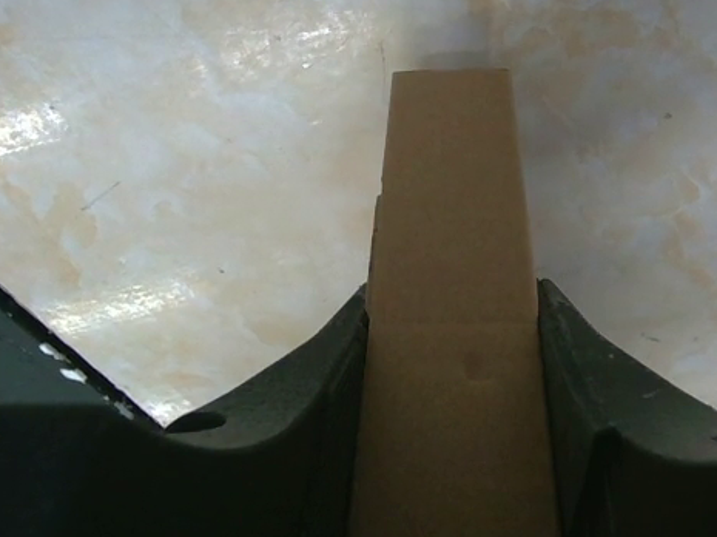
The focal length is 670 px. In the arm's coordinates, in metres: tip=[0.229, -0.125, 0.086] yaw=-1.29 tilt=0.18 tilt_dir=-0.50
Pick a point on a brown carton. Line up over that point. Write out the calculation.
Brown carton: at (455, 502)
Where the gripper would land: (428, 106)
Offset right in the image ≈ -0.008 m, after correcting for the viewing angle (in raw pixels, the point is right of the landing spot)
Offset up in the image ≈ 0.014 m, after correcting for the viewing angle (in raw pixels, the point is below the landing spot)
Image right, in the arm's axes = (cos(yaw), sin(yaw)) = (cos(-1.29), sin(-1.29)) = (0.277, -0.961)
Image up, in the arm's axes = (-sin(yaw), cos(yaw)) = (0.961, 0.277)
Move = offset right × image right + offset up × image up = -0.008 × (0.277, -0.961) + 0.014 × (0.961, 0.277) = (0.011, 0.012) m
New position = tip + move = (0.229, -0.125) + (0.011, 0.012) = (0.240, -0.113) m
Length of the move = √(0.011² + 0.012²) = 0.016 m
Lined up before the move (within 0.02 m)? 0.016 < 0.02, so yes
